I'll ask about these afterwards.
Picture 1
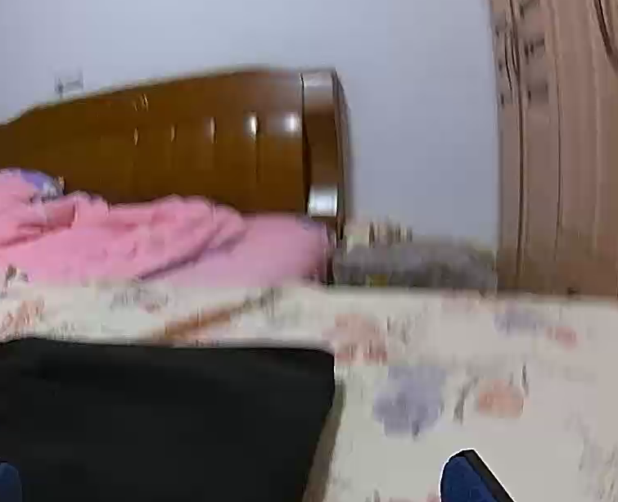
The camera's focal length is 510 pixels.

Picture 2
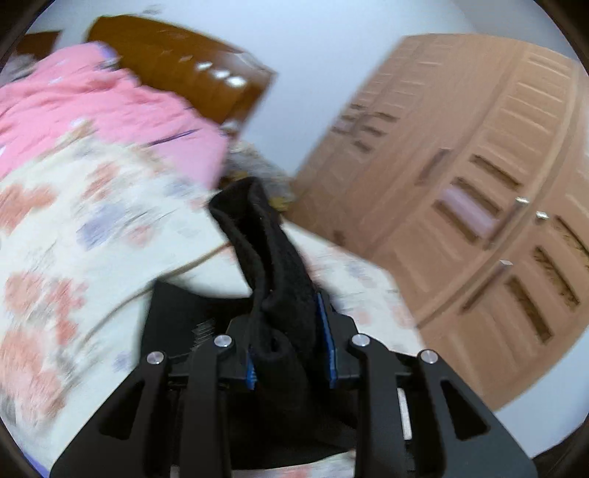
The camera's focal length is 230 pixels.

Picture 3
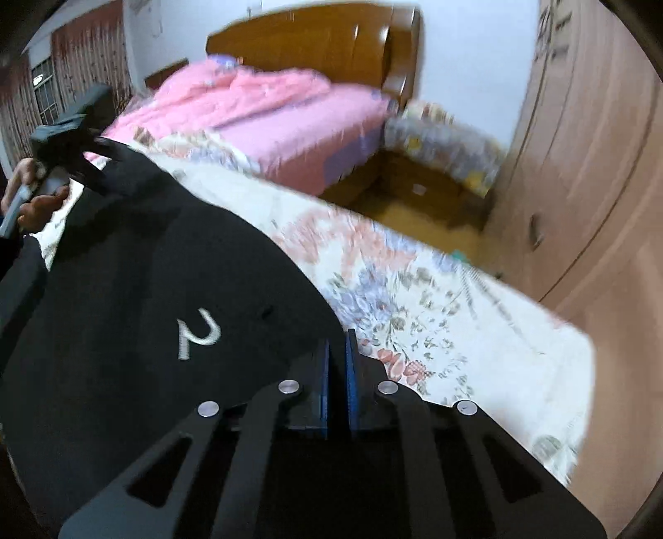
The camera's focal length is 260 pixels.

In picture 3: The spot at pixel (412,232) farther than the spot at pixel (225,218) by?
Approx. 98.3 cm.
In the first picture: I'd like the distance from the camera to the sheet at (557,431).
Approx. 35.7 cm.
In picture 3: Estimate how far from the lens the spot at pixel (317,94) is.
Approx. 94.6 cm.
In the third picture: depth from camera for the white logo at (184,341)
Approx. 14.4 cm.
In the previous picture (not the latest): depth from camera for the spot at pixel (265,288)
Approx. 10.0 cm.
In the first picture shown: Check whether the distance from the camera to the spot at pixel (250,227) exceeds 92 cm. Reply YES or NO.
YES.
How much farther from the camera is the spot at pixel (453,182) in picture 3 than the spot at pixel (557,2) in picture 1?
15.9 cm.
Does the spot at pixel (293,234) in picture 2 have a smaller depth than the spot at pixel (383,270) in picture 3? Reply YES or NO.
NO.
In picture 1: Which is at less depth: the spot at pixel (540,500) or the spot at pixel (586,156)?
The spot at pixel (540,500).
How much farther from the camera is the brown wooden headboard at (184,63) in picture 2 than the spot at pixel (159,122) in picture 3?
40.2 cm.
